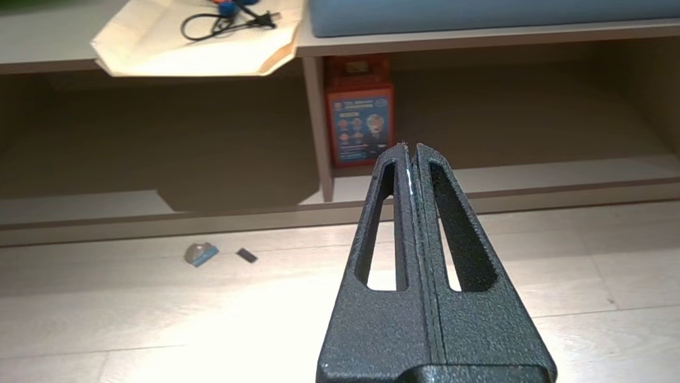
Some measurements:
nearer to lens (point (544, 224) / point (604, 23)): Point (604, 23).
distance from camera to point (554, 233): 90 cm.
point-to-point distance point (203, 92)–point (60, 182): 41 cm.
measured distance point (604, 23) to point (544, 224): 43 cm.
range to point (60, 182): 101 cm.
depth to point (338, 27): 66 cm.
